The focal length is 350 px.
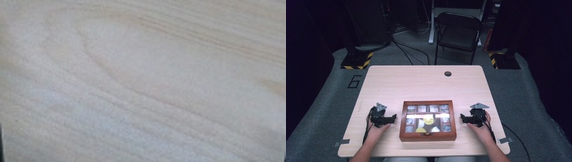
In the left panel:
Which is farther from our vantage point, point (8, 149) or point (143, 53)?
point (143, 53)

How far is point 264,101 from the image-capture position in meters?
0.12

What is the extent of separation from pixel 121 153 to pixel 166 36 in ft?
0.17

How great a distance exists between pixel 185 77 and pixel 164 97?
0.01m

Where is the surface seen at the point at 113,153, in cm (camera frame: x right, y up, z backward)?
(-0.9, -2.2, -10.6)

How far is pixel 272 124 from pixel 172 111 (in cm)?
3.2

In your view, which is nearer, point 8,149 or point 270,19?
point 8,149

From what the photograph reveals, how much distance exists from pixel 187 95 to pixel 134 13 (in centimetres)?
4.1

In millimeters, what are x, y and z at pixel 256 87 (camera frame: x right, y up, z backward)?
(38, -3, -123)

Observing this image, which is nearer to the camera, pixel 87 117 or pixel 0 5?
pixel 87 117

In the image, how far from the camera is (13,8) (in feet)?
0.45

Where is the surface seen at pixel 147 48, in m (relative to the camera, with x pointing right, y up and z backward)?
(0.001, 0.011, -0.130)

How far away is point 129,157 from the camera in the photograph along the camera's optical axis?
105 mm

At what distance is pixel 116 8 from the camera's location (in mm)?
141

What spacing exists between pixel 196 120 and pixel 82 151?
38mm

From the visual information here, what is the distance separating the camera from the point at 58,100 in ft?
0.38

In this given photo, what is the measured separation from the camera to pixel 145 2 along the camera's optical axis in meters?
0.14

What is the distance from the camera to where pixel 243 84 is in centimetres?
12.3

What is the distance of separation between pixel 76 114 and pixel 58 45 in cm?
3.0

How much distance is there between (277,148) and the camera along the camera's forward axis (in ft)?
0.36

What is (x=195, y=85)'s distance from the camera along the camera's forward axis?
0.12m
